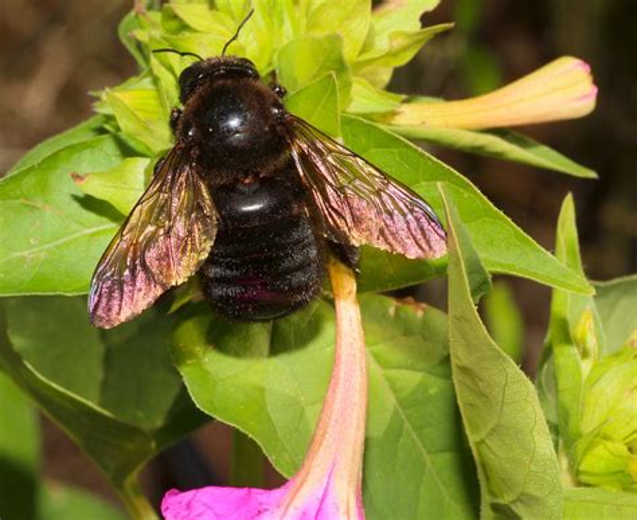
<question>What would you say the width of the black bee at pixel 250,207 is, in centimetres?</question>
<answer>around 2.7 centimetres</answer>
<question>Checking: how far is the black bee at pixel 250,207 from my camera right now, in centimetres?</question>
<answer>around 16.5 centimetres</answer>
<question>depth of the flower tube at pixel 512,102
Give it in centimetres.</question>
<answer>around 18.8 centimetres</answer>
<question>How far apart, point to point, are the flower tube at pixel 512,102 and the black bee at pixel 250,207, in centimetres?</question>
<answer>around 3.6 centimetres</answer>
